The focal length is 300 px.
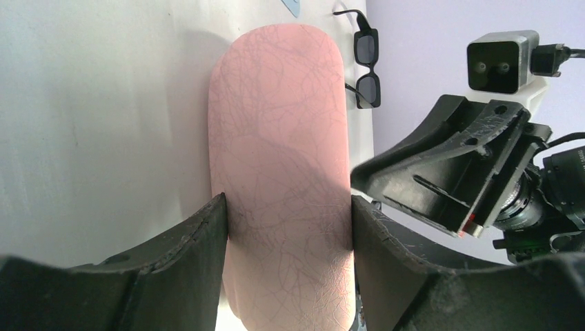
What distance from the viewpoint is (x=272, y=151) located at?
0.424ft

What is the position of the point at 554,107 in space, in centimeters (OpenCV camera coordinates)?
(56.7, -13.3, 64.3)

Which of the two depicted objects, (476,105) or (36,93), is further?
(476,105)

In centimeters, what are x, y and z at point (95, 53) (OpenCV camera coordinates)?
(-7.6, -4.4, 11.2)

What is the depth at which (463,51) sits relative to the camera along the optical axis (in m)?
0.691

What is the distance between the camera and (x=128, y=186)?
0.122 metres

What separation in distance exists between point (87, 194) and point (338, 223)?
0.099 metres

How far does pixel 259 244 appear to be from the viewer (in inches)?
5.20

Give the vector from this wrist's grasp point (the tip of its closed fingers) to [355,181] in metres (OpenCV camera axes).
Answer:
(0.043, -0.008, 0.049)

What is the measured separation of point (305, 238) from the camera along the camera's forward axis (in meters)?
0.130

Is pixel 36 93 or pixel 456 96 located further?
pixel 456 96

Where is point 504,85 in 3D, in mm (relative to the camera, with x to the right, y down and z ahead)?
(162, -64, 228)

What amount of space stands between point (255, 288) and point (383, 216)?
66mm

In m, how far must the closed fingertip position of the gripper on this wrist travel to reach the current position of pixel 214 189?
0.040

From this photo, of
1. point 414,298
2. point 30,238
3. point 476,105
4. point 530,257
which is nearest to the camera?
point 414,298

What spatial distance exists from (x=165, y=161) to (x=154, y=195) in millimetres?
17

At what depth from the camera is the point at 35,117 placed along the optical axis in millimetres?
93

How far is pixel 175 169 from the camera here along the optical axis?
14.7 centimetres

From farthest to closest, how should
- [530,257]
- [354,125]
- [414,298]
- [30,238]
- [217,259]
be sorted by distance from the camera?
[354,125] → [530,257] → [217,259] → [30,238] → [414,298]

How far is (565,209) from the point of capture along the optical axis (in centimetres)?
23.7

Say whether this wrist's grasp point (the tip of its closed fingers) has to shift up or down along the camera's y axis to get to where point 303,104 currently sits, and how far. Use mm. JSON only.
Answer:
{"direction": "up", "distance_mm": 45}

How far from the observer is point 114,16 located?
119 mm

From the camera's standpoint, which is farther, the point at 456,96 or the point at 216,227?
the point at 456,96

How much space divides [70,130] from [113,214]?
35 mm

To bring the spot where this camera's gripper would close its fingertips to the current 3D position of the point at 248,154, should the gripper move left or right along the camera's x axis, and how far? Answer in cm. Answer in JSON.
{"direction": "left", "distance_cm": 1.8}

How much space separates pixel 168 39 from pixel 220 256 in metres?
0.107

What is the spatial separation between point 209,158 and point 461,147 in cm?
15.9
